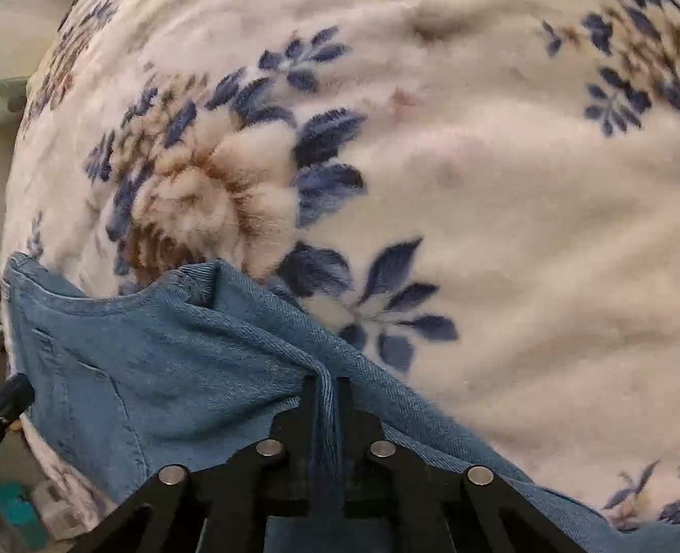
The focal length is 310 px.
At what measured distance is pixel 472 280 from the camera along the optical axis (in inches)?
3.96

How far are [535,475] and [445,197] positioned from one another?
0.409ft

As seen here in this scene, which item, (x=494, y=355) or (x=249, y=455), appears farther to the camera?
(x=494, y=355)

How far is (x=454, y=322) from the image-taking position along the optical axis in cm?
10.5

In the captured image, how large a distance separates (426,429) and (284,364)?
5.7cm

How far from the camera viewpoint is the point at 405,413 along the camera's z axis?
3.95 inches

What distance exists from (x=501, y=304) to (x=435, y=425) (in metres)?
0.048

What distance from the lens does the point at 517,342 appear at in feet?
0.319

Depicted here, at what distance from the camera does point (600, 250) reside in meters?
0.084

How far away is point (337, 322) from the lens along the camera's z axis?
12.1 cm

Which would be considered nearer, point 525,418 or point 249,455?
point 249,455

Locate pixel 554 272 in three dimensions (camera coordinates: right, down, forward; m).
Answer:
(0.074, -0.003, 0.091)

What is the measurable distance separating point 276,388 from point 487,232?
3.76 inches

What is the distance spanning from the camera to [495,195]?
0.096m

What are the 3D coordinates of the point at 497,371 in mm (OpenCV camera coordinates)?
(58, 33, 101)

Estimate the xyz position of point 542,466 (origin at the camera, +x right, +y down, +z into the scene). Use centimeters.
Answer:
(9.0, 8.0, 9.7)

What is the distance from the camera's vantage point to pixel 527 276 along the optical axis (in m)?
0.094

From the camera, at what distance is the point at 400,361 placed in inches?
4.47
